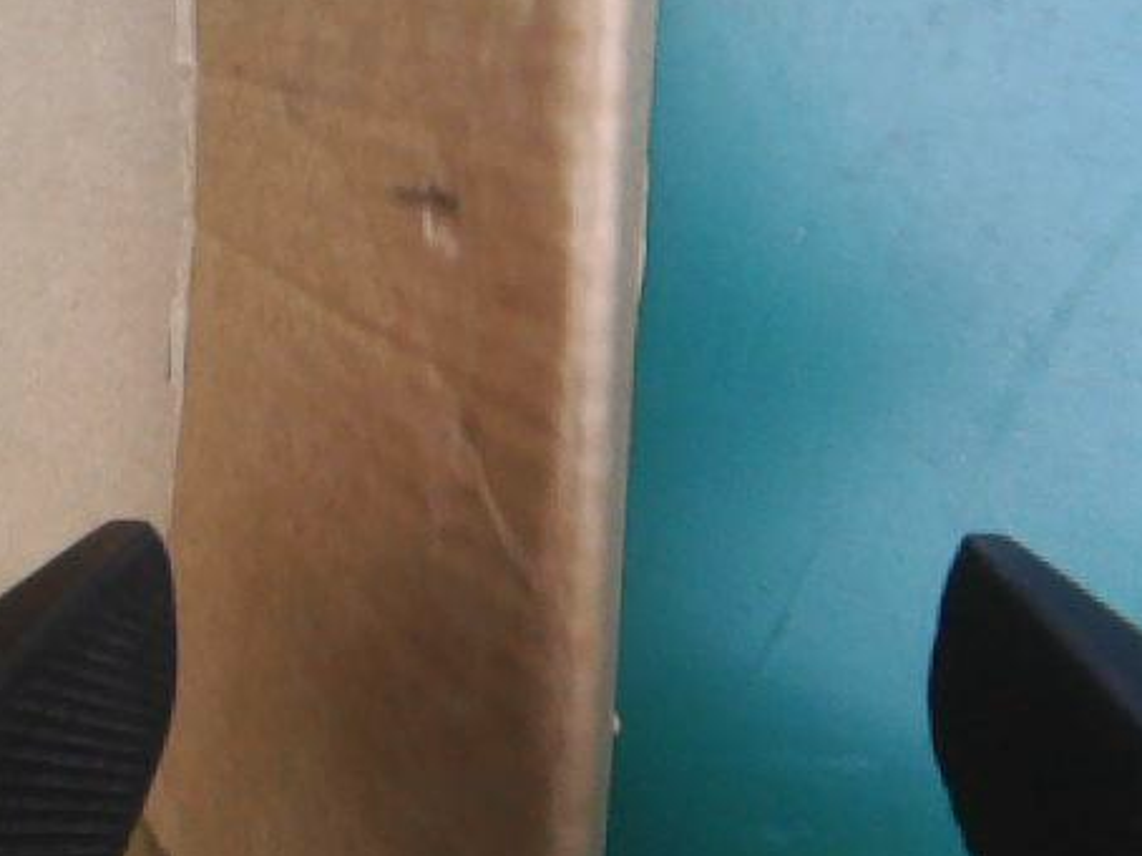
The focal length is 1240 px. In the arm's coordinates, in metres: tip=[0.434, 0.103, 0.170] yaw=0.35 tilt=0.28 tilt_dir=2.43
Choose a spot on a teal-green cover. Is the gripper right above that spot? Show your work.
Teal-green cover: at (1002, 247)
Where the gripper would land: (555, 615)
Error right in the picture ≈ 0.058 m
Error up in the picture ≈ 0.031 m
Picture right, in the arm's axes = (cos(yaw), sin(yaw)) = (cos(0.35), sin(0.35)) = (0.939, 0.343)
Picture up, in the arm's axes = (-sin(yaw), cos(yaw)) = (-0.343, 0.939)
Move = error right × picture right + error up × picture up = 0.058 × (0.939, 0.343) + 0.031 × (-0.343, 0.939) = (0.044, 0.049) m
Goal = tip + move = (0.434, 0.103) + (0.044, 0.049) = (0.478, 0.152) m
Length of the move = √(0.044² + 0.049²) = 0.066 m
Lined up (within 0.02 m)? 0.066 ≥ 0.02, so no
